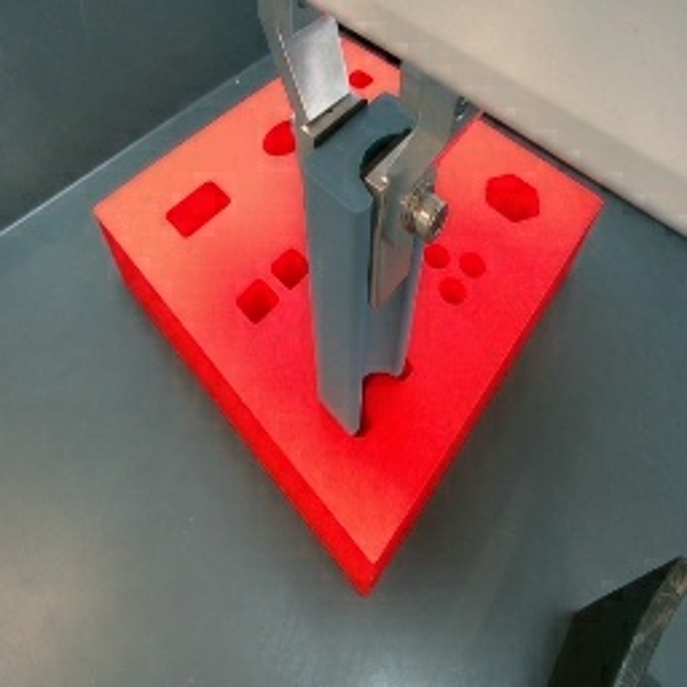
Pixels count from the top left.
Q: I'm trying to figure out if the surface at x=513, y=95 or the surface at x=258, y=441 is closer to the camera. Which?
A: surface at x=513, y=95
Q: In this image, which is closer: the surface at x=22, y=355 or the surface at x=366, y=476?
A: surface at x=366, y=476
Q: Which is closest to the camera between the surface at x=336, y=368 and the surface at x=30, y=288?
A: surface at x=336, y=368
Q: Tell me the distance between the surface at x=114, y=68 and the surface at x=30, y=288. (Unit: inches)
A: 5.9
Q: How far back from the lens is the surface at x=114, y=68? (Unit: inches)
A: 13.2
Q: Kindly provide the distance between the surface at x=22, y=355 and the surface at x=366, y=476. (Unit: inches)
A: 9.1
